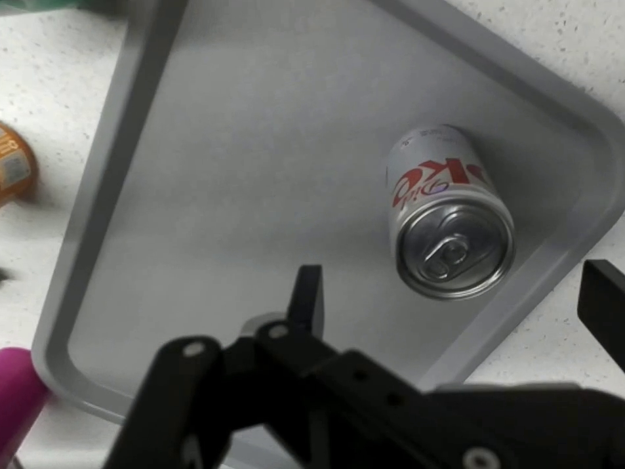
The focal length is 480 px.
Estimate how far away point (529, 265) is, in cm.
34.0
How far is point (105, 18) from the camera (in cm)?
27.5
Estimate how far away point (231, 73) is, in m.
0.288
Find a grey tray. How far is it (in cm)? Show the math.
Location: (262, 105)
Endpoints: (74, 208), (623, 208)
Apparent span = 623 − 74 = 549 px
Actual span ≈ 36.5 cm
Distance from the camera = focal length × actual span ÷ apparent span = 480 × 36.5 ÷ 549 = 31.9 cm
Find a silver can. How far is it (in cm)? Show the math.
Location: (452, 228)
Endpoints: (390, 216), (506, 208)
Apparent span = √((506 − 390)² + (216 − 208)²) = 116 px
Actual span ≈ 5.2 cm
Distance from the camera = focal length × actual span ÷ apparent span = 480 × 5.2 ÷ 116 = 21.5 cm
